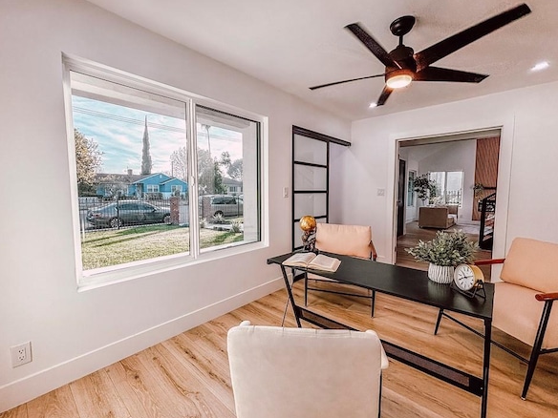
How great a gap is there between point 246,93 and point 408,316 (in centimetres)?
286

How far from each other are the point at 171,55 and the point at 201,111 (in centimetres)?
51

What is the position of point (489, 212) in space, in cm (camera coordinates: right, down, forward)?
(554, 9, 703)

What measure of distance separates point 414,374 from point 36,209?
8.72 ft

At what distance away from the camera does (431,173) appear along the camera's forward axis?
10385 millimetres

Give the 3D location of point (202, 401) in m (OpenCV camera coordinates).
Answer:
(-0.47, 1.17, 1.59)

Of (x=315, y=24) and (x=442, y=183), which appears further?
(x=442, y=183)

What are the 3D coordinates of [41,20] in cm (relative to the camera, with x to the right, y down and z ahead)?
(-144, -114, 158)

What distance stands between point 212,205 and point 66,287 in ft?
4.48

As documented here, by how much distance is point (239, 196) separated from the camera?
305 cm

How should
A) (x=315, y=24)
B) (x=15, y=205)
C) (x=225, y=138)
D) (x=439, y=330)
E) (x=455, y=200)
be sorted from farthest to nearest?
(x=455, y=200) > (x=225, y=138) > (x=439, y=330) > (x=315, y=24) > (x=15, y=205)

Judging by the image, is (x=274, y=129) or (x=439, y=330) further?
(x=274, y=129)

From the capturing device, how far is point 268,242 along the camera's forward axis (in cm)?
320

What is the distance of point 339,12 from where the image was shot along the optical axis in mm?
1847

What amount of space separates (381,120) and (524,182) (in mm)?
2026

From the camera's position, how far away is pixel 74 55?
1710 millimetres

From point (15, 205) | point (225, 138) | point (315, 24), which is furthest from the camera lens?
point (225, 138)

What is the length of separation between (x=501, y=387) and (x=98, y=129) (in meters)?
3.28

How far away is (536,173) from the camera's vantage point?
3123 mm

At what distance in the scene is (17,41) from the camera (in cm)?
150

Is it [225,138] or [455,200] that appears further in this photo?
[455,200]

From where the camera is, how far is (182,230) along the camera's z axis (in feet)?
8.17

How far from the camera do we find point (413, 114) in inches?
158
